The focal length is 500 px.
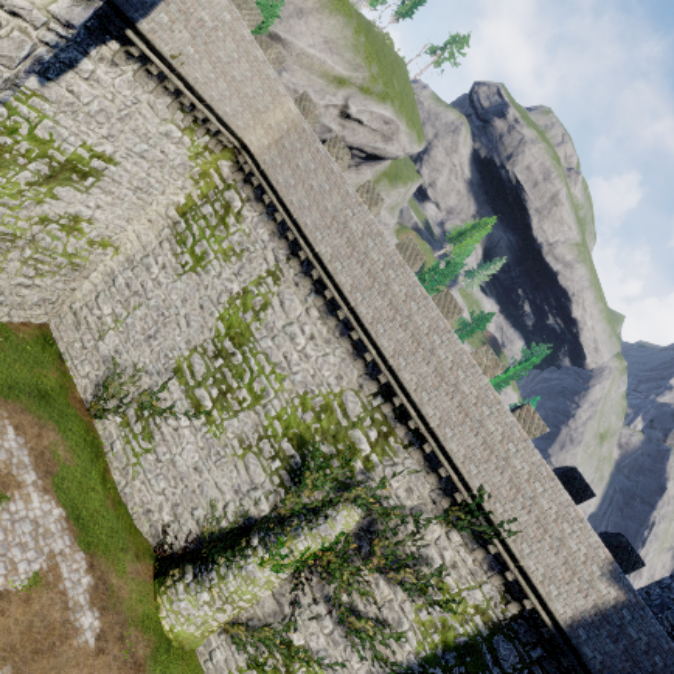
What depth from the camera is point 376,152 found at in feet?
213

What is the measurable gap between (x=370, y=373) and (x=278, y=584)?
9.37m

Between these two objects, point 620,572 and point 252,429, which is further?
point 252,429

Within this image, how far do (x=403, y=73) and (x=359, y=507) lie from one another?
6460 cm

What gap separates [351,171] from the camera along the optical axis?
7017 cm

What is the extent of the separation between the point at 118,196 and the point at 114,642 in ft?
56.6

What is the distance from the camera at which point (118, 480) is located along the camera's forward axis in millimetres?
21059

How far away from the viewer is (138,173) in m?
19.5

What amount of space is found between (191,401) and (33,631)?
389 inches

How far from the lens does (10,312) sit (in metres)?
20.5

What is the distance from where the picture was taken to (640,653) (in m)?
16.7

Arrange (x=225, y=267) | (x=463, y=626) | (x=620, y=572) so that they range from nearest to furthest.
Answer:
1. (x=620, y=572)
2. (x=463, y=626)
3. (x=225, y=267)

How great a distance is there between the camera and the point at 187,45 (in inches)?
601

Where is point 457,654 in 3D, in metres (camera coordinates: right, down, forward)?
(4.23, 11.42, 18.31)

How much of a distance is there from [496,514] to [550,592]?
2879mm

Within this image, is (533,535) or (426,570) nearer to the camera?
(533,535)

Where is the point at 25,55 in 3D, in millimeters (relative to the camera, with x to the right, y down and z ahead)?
(-3325, -3008, 4993)

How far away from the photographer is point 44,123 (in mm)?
15034

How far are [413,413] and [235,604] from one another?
414 inches

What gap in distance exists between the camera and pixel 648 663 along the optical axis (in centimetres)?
1664

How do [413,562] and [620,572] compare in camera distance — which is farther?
[413,562]

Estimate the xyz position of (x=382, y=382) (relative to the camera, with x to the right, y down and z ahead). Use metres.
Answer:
(1.66, 1.76, 19.27)

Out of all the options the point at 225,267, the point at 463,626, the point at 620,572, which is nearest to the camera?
the point at 620,572
